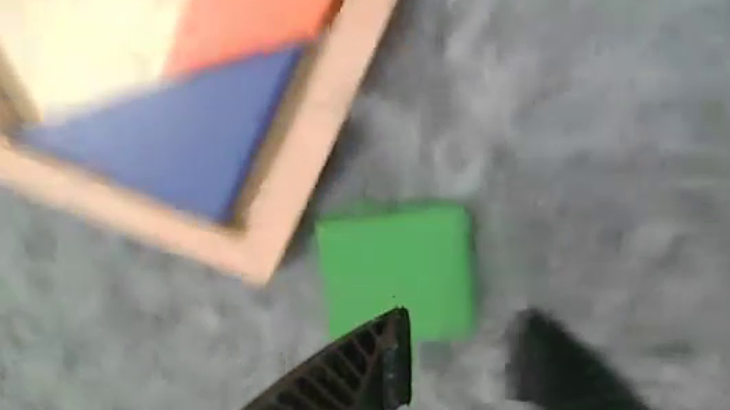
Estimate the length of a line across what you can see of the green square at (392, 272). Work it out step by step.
Real size ~ 3.8 cm
Edges: (320, 275), (475, 270)
Size in pixels = sqrt((475 - 320)**2 + (275 - 270)**2) = 155 px
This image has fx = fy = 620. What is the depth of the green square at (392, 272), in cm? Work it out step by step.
Distance = focal length * real size / size in pixels = 620 * 3.8 / 155 = 15.2 cm
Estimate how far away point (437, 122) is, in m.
0.146
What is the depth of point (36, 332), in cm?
16.0
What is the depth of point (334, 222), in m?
0.145
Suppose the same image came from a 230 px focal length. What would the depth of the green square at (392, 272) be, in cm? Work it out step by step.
Distance = focal length * real size / size in pixels = 230 * 3.8 / 155 = 5.6 cm
